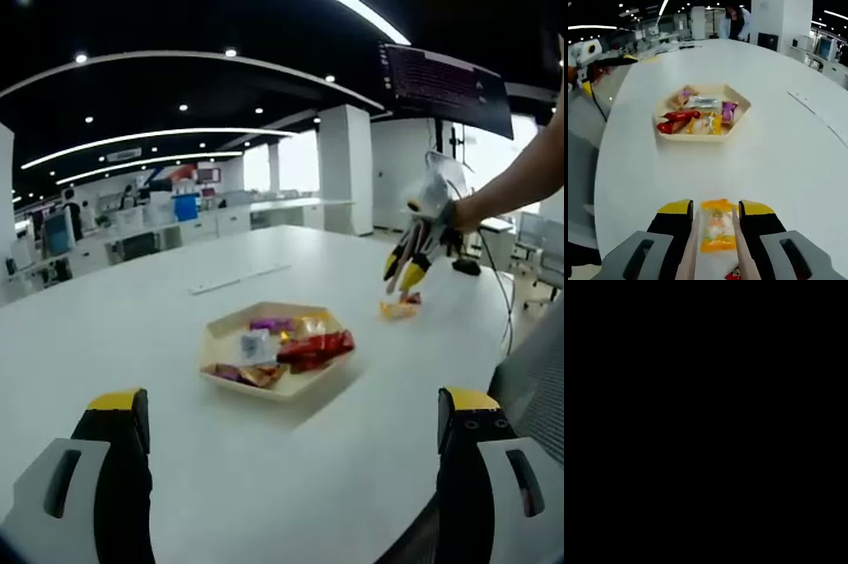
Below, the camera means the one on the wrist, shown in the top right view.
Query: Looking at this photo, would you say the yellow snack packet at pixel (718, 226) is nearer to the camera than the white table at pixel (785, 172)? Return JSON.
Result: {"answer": true}
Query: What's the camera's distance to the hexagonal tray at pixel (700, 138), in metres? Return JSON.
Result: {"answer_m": 0.229}
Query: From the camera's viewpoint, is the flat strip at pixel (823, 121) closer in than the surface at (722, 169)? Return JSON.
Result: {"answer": false}
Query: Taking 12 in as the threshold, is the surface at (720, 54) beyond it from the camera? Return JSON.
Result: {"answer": true}
